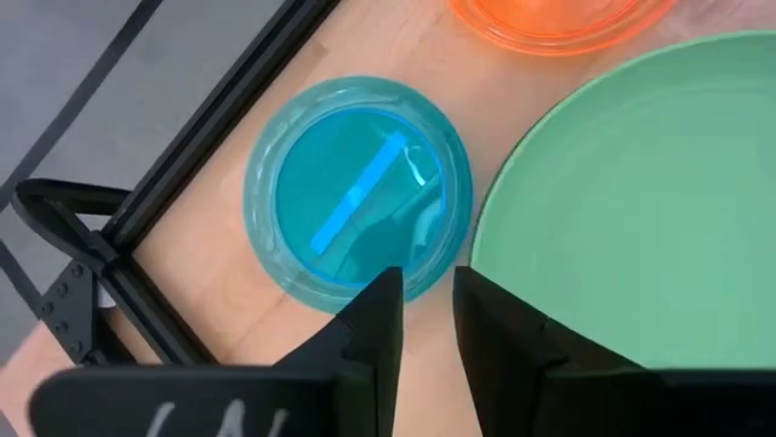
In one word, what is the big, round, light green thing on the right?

Plate

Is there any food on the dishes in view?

No, there isn't any.

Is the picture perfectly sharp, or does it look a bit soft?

The picture looks a bit soft, with fine details slightly blurred.

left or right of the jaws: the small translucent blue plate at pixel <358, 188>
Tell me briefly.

For the small translucent blue plate at pixel <358, 188>, it's left.

